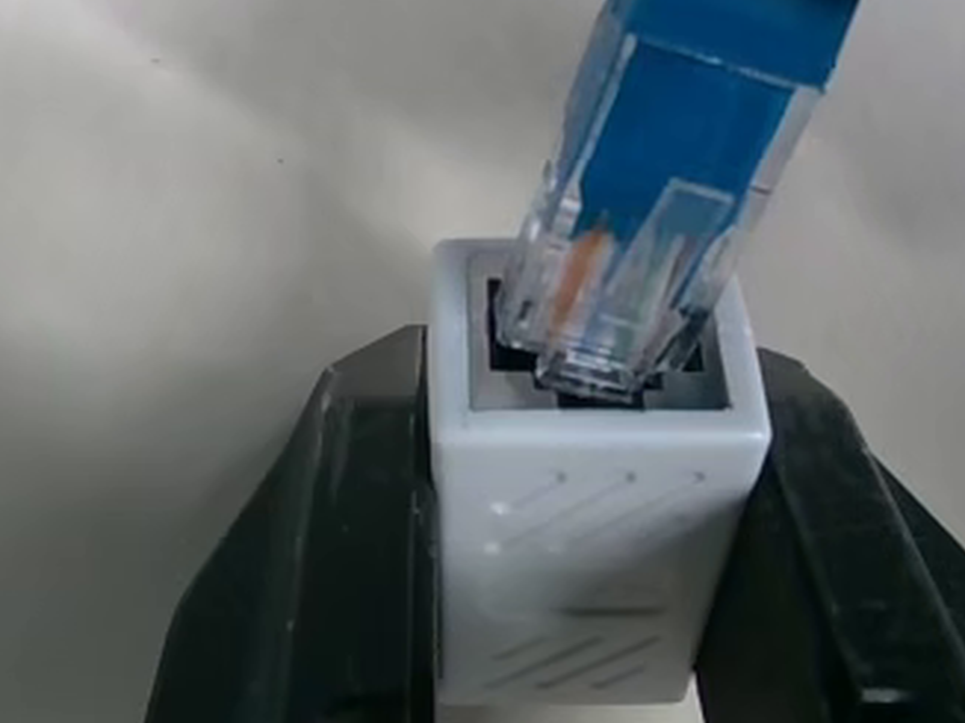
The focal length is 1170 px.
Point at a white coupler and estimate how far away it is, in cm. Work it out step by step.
Location: (600, 529)
Edges: (435, 472), (756, 472)
Apparent span = 756 - 435 = 321 px
True span ≈ 2.0 cm
Depth = focal length × true span / apparent span = 1170 × 2.0 / 321 = 7.3 cm
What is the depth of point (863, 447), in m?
0.07
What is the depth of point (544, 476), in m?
0.07
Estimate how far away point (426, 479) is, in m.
0.07
